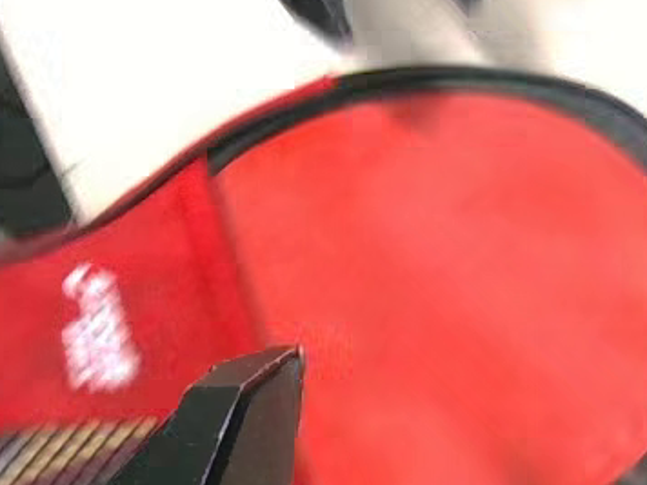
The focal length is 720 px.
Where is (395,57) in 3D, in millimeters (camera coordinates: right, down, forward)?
(27, -67, 264)

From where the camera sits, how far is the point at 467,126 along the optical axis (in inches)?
9.39

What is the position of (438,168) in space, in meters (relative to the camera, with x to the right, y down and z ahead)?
(0.038, -0.024, 0.233)

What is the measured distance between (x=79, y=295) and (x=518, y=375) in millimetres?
131

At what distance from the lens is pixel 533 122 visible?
238 mm

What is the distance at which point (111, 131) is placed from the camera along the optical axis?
257 millimetres

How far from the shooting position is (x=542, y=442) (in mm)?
192

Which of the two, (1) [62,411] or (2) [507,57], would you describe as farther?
(2) [507,57]

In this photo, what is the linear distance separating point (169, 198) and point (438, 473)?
0.390 ft

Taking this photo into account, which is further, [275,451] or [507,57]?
[507,57]

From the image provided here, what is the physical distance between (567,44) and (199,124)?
137 mm

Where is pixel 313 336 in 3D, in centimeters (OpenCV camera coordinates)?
(-0.3, 2.8, 21.2)

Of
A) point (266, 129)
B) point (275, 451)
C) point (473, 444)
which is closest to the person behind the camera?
point (275, 451)

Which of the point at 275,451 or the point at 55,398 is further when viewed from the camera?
the point at 55,398

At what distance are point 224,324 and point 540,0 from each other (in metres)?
0.173

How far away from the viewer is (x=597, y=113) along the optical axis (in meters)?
0.239

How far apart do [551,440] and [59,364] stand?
140mm

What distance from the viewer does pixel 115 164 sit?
0.250 meters

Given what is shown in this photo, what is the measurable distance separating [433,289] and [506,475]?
2.29 inches

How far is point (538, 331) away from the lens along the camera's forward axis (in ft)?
0.672

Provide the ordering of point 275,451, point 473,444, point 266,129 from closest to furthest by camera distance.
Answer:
1. point 275,451
2. point 473,444
3. point 266,129

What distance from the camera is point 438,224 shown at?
0.224 m

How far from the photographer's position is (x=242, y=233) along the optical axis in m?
0.230
